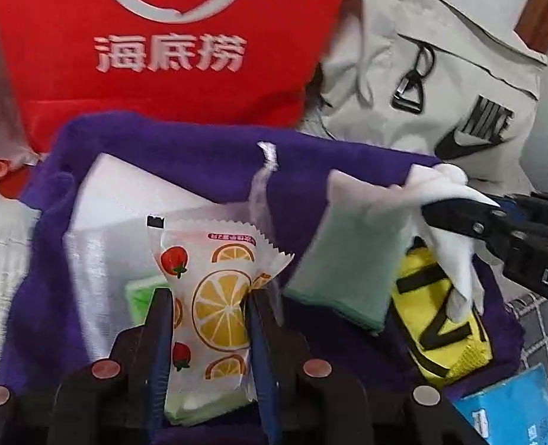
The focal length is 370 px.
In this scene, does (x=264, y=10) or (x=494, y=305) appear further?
(x=494, y=305)

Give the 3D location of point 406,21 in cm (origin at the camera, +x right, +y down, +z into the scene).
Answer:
(12.1, -16.7, 26.3)

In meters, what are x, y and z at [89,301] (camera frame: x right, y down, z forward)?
(-0.085, 0.038, 0.153)

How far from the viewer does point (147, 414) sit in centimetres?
6.6

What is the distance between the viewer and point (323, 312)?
23.3cm

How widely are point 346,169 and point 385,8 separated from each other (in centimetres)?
14.4

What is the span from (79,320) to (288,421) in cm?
14.2

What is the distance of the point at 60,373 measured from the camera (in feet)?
0.480

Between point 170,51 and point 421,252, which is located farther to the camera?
point 421,252

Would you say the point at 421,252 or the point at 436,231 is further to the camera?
the point at 421,252

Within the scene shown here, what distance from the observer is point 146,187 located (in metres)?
0.175

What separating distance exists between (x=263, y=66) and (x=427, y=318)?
21.0 cm

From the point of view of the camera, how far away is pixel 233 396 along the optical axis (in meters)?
0.164

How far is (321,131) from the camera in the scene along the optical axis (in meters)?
0.352

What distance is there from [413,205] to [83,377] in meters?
0.168

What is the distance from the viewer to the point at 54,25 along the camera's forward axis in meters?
0.164

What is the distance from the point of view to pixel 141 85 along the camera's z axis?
0.222 meters

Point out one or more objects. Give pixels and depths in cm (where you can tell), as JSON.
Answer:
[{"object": "purple cloth", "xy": [191, 151], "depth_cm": 25.5}, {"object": "sock", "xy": [449, 239], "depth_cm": 18.4}, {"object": "fruit-printed tissue pack", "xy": [215, 305], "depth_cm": 11.1}, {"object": "pale green cloth", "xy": [346, 263]}]
